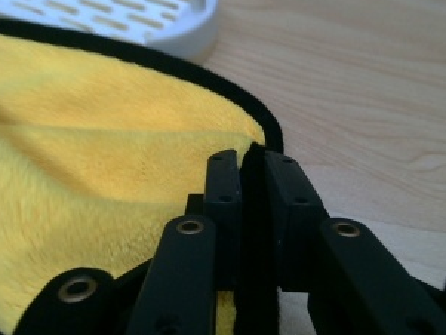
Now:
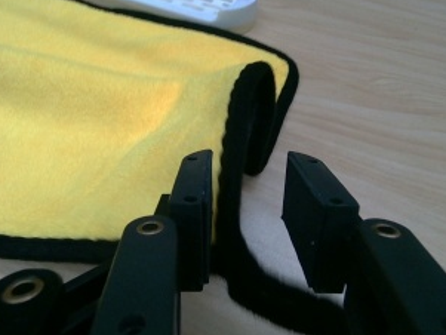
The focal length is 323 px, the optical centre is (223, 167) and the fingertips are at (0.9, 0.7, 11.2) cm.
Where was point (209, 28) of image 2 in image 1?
[144, 57]
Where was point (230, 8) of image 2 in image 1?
[172, 29]
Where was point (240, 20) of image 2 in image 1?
[191, 47]
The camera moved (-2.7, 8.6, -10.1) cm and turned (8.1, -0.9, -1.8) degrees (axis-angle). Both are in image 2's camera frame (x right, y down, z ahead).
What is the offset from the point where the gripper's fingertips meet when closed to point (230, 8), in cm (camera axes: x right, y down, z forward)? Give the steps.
Same point in image 1: (172, 29)
Lens distortion: small
With the camera's turn undone = (172, 29) rotated by (-8.1, 0.9, 1.8) degrees = (183, 79)
Disparity in y = 79 - 8 = 71 px
Pixels from centre = 79 - 167 = -88 px
Depth = (focal length · move down - pixels from centre · move ahead) / disparity = (323 · 8.6 - (-88) · (-10.1)) / 71 = (2777.8 - 888.8) / 71 = 1889 / 71 = 26.6 cm
Right of the camera = (x - centre x) · depth / focal length = (230 - 223) · 26.6 / 323 = 0.6 cm
Down from the camera = (y - centre y) · depth / focal length = (8 - 167) · 26.6 / 323 = -13.1 cm
From the fingertips = (right, down, depth) - fingertips = (0.6, -13.1, 26.6) - (0.9, 0.7, 11.2) = (-0.3, -13.8, 15.4) cm
Is that point where the fingertips would close? no
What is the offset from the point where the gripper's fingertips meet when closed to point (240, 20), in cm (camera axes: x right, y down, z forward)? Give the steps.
Same point in image 1: (191, 47)
Lens distortion: small
With the camera's turn undone = (191, 47) rotated by (-8.1, 0.9, 1.8) degrees = (200, 96)
Disparity in y = 96 - 20 = 76 px
Pixels from centre = 96 - 167 = -71 px
Depth = (focal length · move down - pixels from centre · move ahead) / disparity = (323 · 8.6 - (-71) · (-10.1)) / 76 = (2777.8 - 717.1) / 76 = 2060.7 / 76 = 27.1 cm
Right of the camera = (x - centre x) · depth / focal length = (240 - 223) · 27.1 / 323 = 1.4 cm
Down from the camera = (y - centre y) · depth / focal length = (20 - 167) · 27.1 / 323 = -12.3 cm
From the fingertips = (right, down, depth) - fingertips = (1.4, -12.3, 27.1) - (0.9, 0.7, 11.2) = (0.5, -13.0, 15.9) cm
Is that point where the fingertips would close? no
